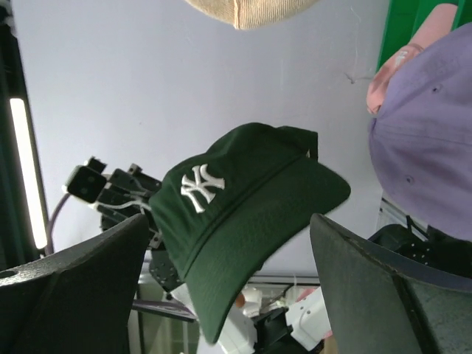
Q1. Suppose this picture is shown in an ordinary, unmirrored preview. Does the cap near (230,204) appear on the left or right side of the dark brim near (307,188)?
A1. Left.

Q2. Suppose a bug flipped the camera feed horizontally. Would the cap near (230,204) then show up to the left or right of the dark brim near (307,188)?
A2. Right.

